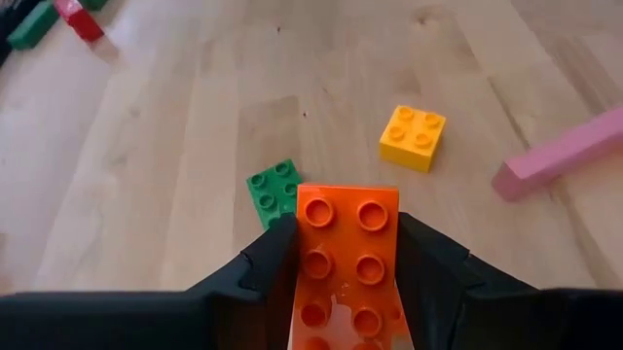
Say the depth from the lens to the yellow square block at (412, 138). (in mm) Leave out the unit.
190
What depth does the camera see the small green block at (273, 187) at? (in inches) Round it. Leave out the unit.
7
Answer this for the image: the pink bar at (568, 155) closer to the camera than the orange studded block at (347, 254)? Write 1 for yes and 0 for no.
0
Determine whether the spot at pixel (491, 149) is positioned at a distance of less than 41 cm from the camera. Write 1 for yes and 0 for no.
1
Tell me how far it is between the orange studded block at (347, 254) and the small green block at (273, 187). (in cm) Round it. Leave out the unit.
10
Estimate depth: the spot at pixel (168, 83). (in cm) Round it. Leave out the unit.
29
